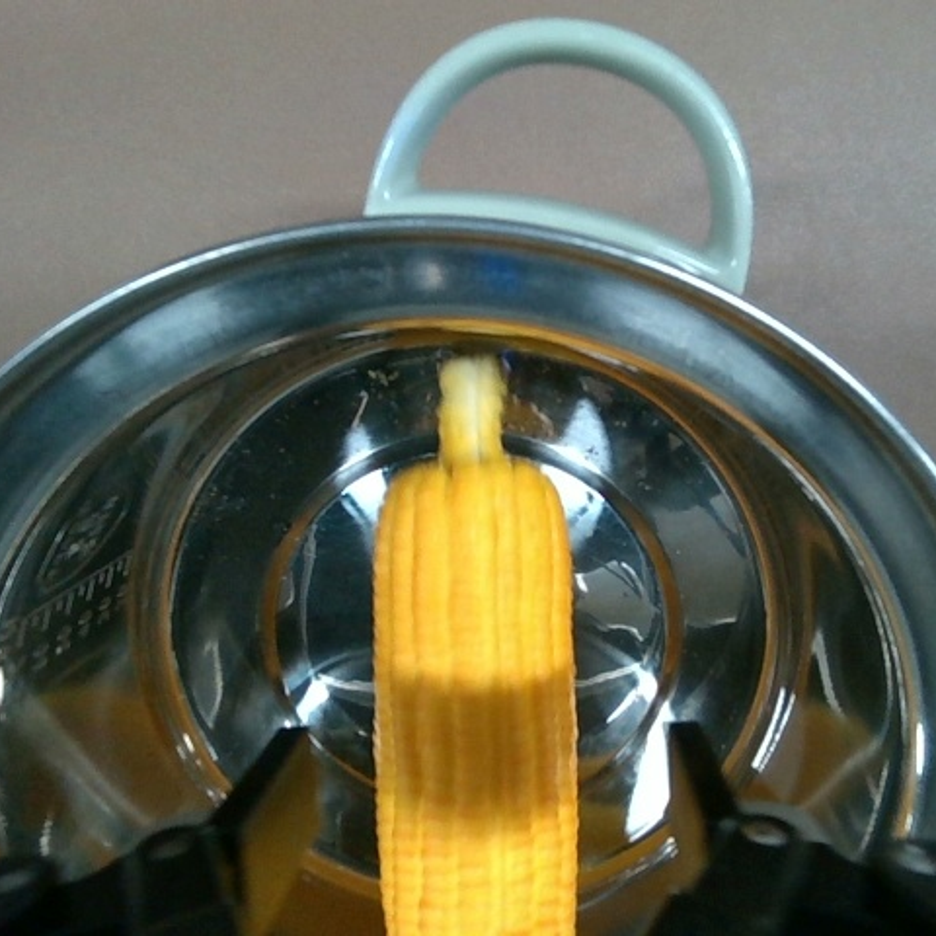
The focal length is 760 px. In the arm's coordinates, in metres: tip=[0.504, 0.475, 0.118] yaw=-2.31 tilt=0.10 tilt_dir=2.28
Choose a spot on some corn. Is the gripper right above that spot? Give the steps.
Corn: pixel (474, 732)
Spot straight below the gripper: (492, 745)
Error right in the image ≈ -0.003 m
Error up in the image ≈ 0.005 m
Image right, in the arm's axes = (cos(yaw), sin(yaw)) = (cos(-2.31), sin(-2.31)) = (-0.674, -0.739)
Image up, in the arm's axes = (-sin(yaw), cos(yaw)) = (0.739, -0.674)
Move = error right × image right + error up × image up = -0.003 × (-0.674, -0.739) + 0.005 × (0.739, -0.674) = (0.006, -0.001) m
New position = tip + move = (0.504, 0.475) + (0.006, -0.001) = (0.510, 0.474) m
Length of the move = √(0.006² + (-0.001)²) = 0.006 m
Lined up (within 0.02 m)? 0.006 < 0.02, so yes
